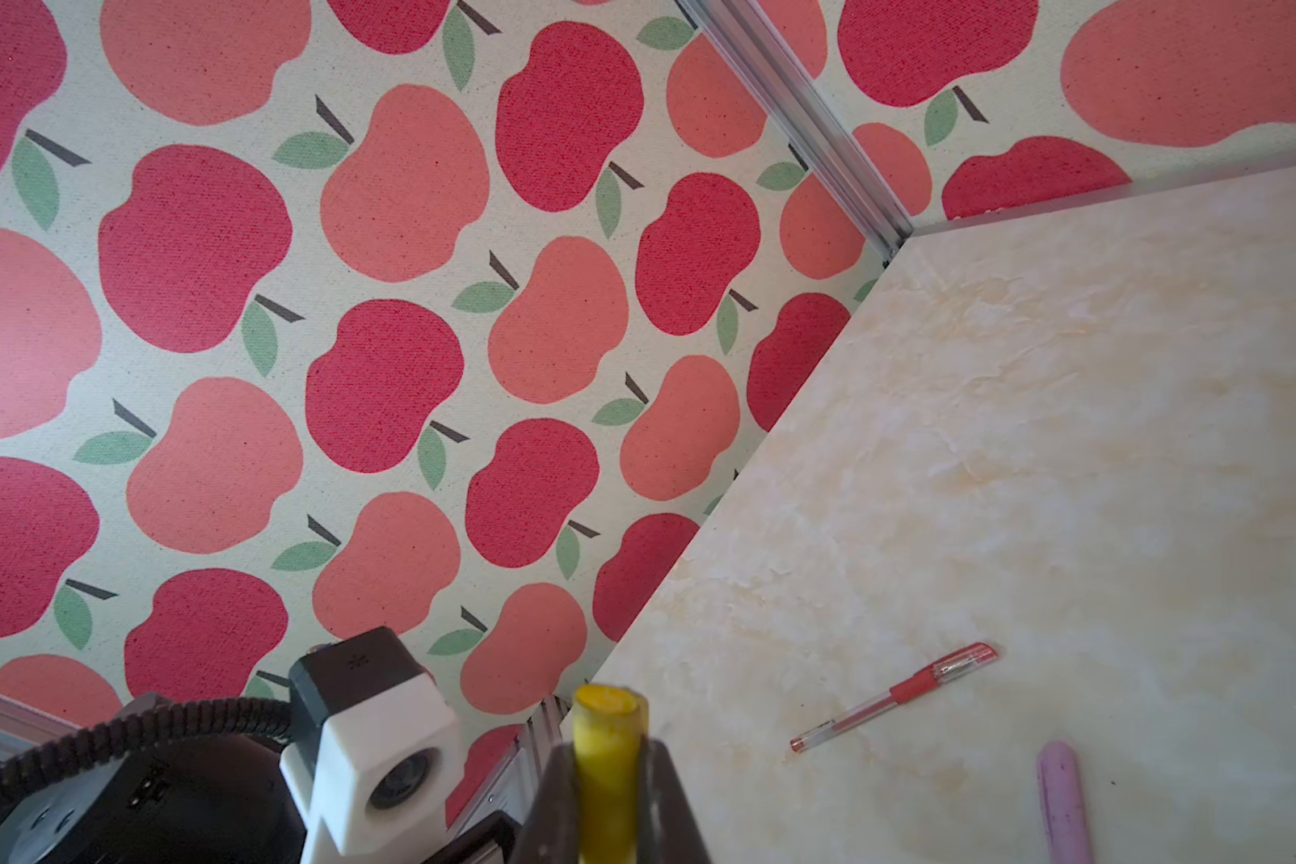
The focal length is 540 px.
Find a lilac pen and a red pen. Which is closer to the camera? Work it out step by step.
Lilac pen: pixel (1058, 759), depth ≈ 27.7 cm
Red pen: pixel (978, 655), depth ≈ 33.9 cm
Comparison: 27.7 < 33.9
Closer: lilac pen
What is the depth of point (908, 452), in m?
0.48
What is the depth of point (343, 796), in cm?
13.6
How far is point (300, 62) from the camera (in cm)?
51.3
